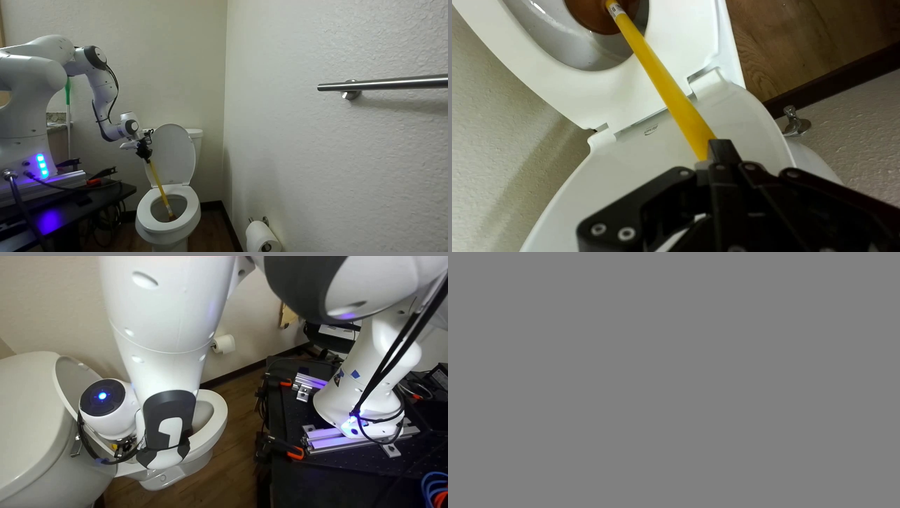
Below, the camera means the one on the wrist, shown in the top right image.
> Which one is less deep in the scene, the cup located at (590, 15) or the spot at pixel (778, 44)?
the cup located at (590, 15)
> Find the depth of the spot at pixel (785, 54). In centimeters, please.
67.8 centimeters
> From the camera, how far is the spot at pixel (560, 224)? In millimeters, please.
346 millimeters
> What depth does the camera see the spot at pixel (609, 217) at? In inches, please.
3.6 inches
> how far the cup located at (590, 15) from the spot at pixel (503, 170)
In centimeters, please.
45.9 centimeters
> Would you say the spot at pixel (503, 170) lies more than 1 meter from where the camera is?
nope
